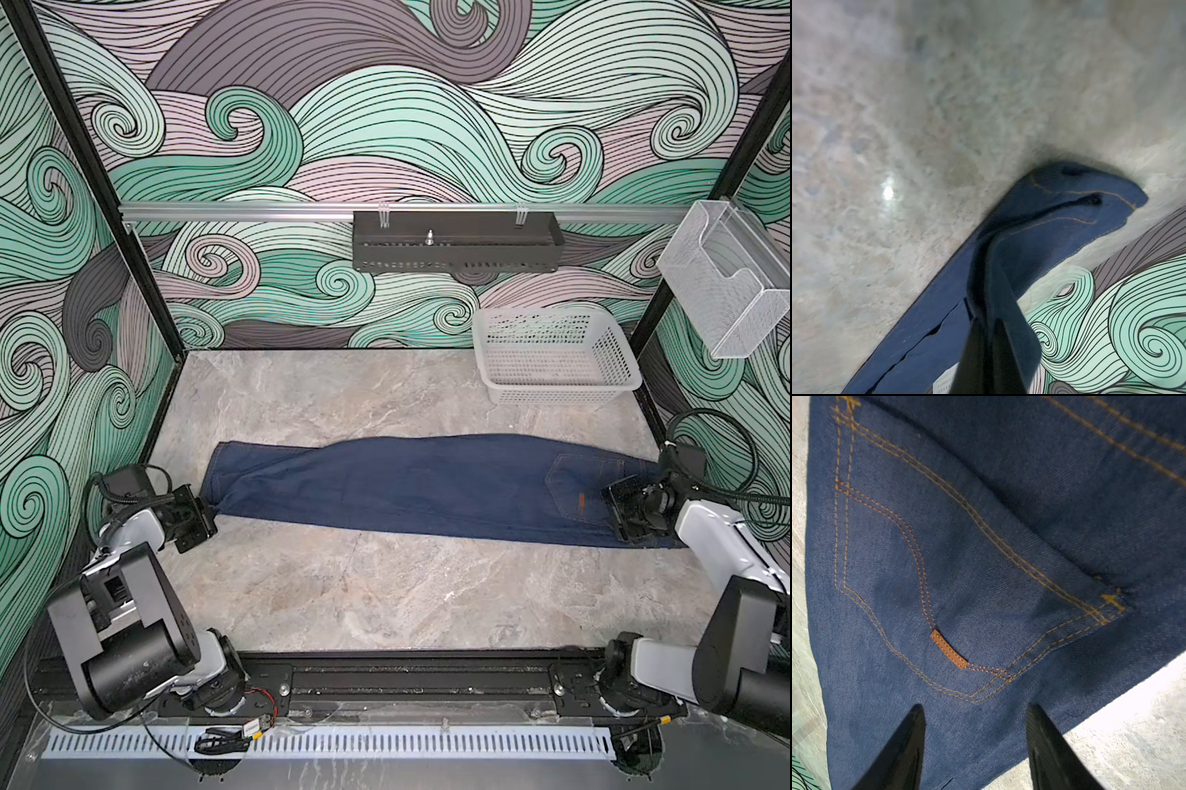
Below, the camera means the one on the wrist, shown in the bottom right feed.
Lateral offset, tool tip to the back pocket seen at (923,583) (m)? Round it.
Left: 0.03 meters
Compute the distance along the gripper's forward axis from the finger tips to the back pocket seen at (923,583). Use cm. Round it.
6 centimeters
